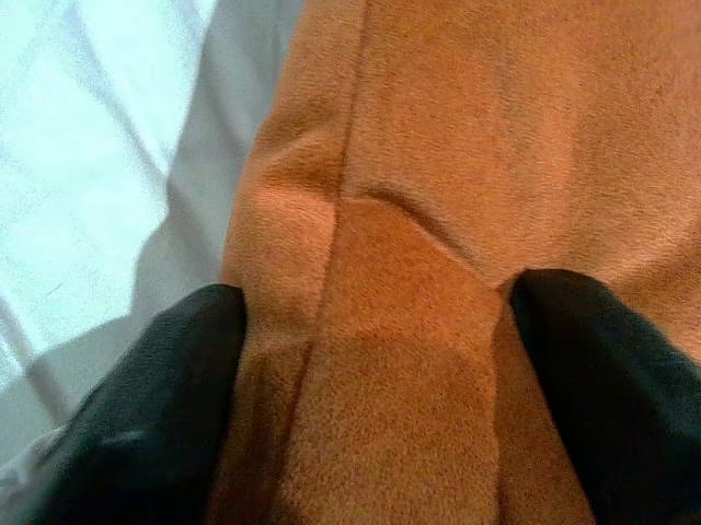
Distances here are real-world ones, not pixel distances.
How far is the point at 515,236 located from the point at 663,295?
36 millimetres

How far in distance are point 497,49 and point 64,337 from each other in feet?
0.418

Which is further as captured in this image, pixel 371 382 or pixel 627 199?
pixel 627 199

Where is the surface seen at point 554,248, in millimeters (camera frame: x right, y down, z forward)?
(44, -3, 97)

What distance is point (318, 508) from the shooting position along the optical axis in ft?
0.207

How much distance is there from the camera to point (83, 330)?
0.386 feet

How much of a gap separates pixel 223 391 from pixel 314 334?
1.8 cm

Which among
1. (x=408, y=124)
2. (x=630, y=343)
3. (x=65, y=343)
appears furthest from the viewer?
(x=65, y=343)

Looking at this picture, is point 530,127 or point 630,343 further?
point 530,127

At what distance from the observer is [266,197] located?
0.093 metres

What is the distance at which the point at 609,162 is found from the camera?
100 millimetres

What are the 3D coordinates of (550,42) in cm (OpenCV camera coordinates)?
(4.3, -4.8, 9.6)

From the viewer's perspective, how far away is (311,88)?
9.4 centimetres

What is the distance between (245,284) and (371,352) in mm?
31

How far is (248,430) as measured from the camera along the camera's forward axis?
7.6 centimetres

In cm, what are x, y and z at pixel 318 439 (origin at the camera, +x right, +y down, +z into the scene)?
(-0.6, 2.8, 6.9)

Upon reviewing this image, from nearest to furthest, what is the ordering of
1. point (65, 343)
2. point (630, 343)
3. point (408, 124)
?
point (630, 343), point (408, 124), point (65, 343)

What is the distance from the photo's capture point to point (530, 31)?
95mm

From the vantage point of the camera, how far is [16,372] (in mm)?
112

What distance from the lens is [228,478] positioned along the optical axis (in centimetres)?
7.3

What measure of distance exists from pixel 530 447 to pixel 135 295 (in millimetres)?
103

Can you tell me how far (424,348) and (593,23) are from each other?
0.081 metres

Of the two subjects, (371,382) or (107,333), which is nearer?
(371,382)
